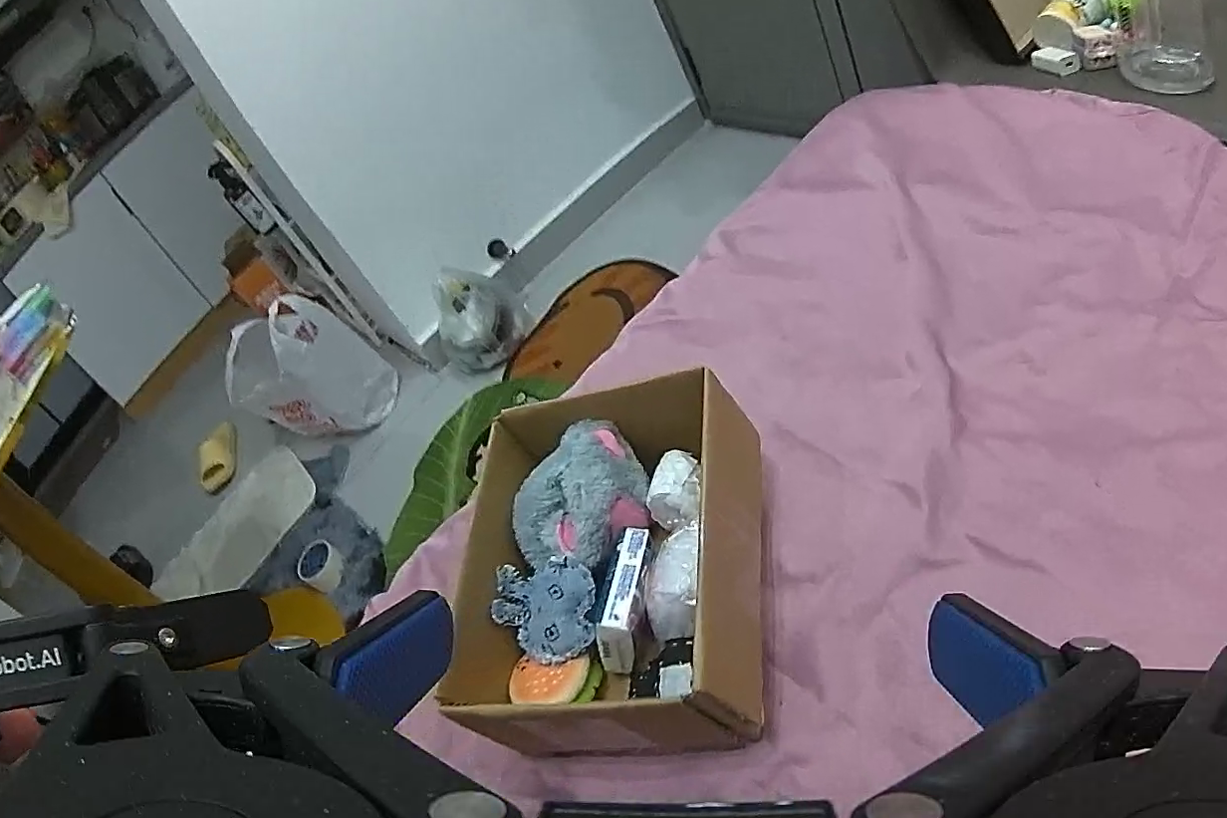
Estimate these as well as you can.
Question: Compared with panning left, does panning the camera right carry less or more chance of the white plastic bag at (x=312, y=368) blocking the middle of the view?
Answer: less

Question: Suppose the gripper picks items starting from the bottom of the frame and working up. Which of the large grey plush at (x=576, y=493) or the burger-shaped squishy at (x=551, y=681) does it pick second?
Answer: the large grey plush

